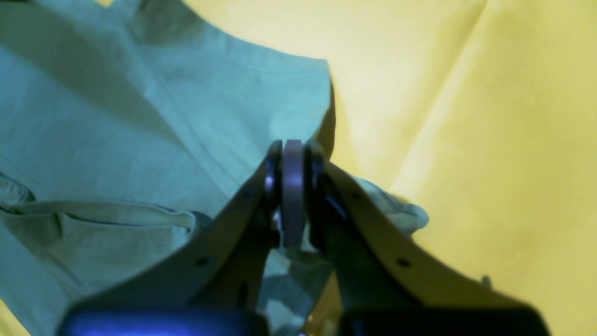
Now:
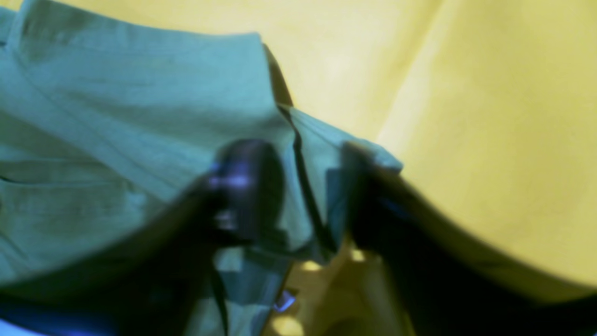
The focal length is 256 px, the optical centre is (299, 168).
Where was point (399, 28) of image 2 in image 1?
[408, 96]
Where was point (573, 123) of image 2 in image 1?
[568, 183]
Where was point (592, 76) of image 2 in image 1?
[585, 141]
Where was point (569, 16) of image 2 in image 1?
[562, 88]
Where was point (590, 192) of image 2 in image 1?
[586, 248]
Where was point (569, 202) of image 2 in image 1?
[565, 256]
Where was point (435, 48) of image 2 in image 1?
[439, 114]
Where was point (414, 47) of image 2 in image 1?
[421, 112]
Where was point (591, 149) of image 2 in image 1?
[585, 207]
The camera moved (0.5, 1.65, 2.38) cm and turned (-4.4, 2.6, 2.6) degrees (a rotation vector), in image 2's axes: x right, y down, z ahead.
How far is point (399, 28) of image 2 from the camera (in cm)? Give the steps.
In image 1: (408, 96)
Lens distortion: small
Without the rotation = (408, 96) rotated by (4.4, -2.6, -2.6) degrees = (393, 71)
Disparity in y = 71 - 28 = 43 px
Pixels from centre = 71 - 168 = -97 px
Depth = (focal length × move down - pixels from centre × move ahead) / disparity = (256 × 1.65 - (-97) × 2.38) / 43 = (422.4 - (-230.86)) / 43 = 653.26 / 43 = 15.2 cm
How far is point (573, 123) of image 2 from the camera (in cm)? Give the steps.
In image 1: (568, 183)
Lens distortion: small
Without the rotation = (568, 183) rotated by (4.4, -2.6, -2.6) degrees = (545, 152)
Disparity in y = 152 - 123 = 29 px
Pixels from centre = 152 - 168 = -16 px
Depth = (focal length × move down - pixels from centre × move ahead) / disparity = (256 × 1.65 - (-16) × 2.38) / 29 = (422.4 - (-38.08)) / 29 = 460.48 / 29 = 15.9 cm
